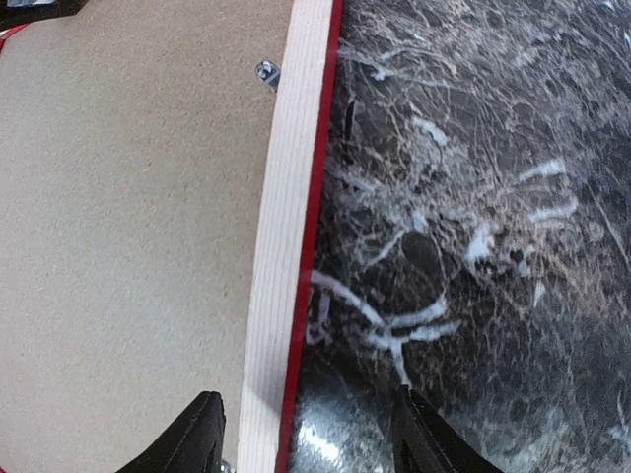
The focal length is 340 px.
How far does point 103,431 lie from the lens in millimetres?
139

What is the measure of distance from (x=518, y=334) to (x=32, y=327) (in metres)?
0.251

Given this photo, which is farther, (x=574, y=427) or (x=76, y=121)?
(x=76, y=121)

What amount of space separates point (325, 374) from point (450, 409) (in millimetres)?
51

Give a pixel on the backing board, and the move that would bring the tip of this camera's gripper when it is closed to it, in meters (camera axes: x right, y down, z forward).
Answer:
[128,217], offset (-0.080, -0.061, 0.044)

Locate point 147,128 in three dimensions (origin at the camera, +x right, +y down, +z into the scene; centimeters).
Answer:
(-7.3, -5.0, 13.8)

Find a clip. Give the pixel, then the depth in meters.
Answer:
(266, 72), 0.128 meters

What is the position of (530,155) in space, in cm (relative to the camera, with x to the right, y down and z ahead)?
(8.7, -3.2, 10.8)

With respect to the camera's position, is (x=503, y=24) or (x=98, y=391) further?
(x=98, y=391)

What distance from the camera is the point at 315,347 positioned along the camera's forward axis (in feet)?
0.409

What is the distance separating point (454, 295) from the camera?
11.4 cm

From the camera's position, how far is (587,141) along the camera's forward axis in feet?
0.334

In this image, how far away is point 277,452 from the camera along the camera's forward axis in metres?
0.112

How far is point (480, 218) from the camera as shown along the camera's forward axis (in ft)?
0.370

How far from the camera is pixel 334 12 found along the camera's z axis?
11.9cm

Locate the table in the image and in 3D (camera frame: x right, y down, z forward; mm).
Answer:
(473,197), at (61, -15, 113)

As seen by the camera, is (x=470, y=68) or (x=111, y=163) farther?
(x=111, y=163)

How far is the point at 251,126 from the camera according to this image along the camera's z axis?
128 millimetres

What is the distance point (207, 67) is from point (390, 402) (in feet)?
0.525

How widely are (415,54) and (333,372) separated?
0.132 meters
